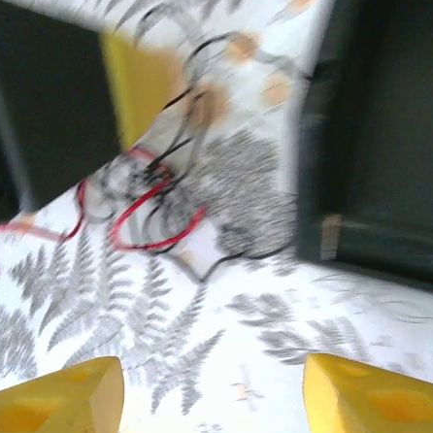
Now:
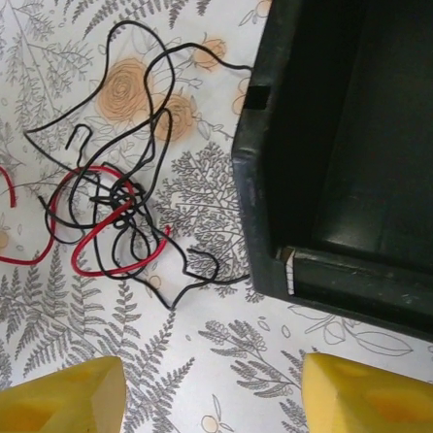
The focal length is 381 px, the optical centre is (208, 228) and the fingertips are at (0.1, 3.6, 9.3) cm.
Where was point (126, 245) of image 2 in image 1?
[158, 223]
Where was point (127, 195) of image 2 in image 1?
[159, 176]
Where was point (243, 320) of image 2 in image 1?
[273, 293]
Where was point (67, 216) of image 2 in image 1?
[99, 195]
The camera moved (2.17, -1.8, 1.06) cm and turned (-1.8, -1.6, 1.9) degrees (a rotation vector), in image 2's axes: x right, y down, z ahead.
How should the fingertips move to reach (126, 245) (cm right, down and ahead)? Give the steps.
Match in image 1: (158, 223)
Lens distortion: small
Without the rotation = (158, 223) rotated by (1.8, 1.6, -1.9) degrees = (168, 213)
Parallax in x = 168 − 126 = 42 px
Pixels from centre = 168 − 208 = -40 px
Depth = (focal length × move right − pixels from centre × move ahead) ÷ parallax = (381 × 2.17 − (-40) × 1.06) ÷ 42 = (826.77 − (-42.4)) ÷ 42 = 869.17 ÷ 42 = 20.7 cm
Right of the camera = (x − centre x) × depth ÷ focal length = (126 − 208) × 20.7 ÷ 381 = -4.5 cm
Down from the camera = (y − centre y) × depth ÷ focal length = (245 − 228) × 20.7 ÷ 381 = 0.9 cm
Offset = (right, down, depth) − fingertips = (-4.5, 0.9, 20.7) − (0.1, 3.6, 9.3) = (-4.6, -2.7, 11.4) cm
Would the fingertips close on that exact spot? no
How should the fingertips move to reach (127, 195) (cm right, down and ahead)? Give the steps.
Match in image 1: (159, 176)
Lens distortion: small
Without the rotation = (159, 176) rotated by (1.8, 1.6, -1.9) degrees = (168, 165)
Parallax in x = 168 − 127 = 41 px
Pixels from centre = 168 − 208 = -40 px
Depth = (focal length × move right − pixels from centre × move ahead) ÷ parallax = (381 × 2.17 − (-40) × 1.06) ÷ 41 = (826.77 − (-42.4)) ÷ 41 = 869.17 ÷ 41 = 21.2 cm
Right of the camera = (x − centre x) × depth ÷ focal length = (127 − 208) × 21.2 ÷ 381 = -4.5 cm
Down from the camera = (y − centre y) × depth ÷ focal length = (195 − 228) × 21.2 ÷ 381 = -1.8 cm
Offset = (right, down, depth) − fingertips = (-4.5, -1.8, 21.2) − (0.1, 3.6, 9.3) = (-4.6, -5.4, 11.9) cm
Would the fingertips close on that exact spot? no
